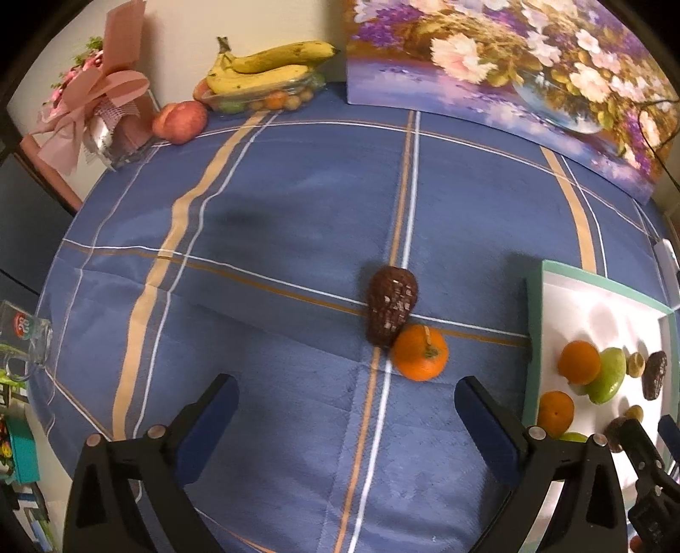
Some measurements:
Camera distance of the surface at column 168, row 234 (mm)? About 229 millimetres from the camera.
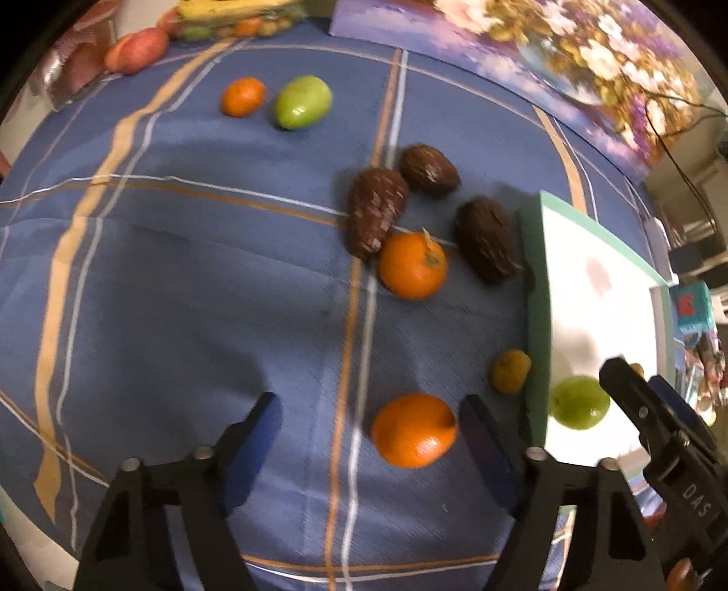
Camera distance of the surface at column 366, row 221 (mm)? About 139 millimetres from the camera.
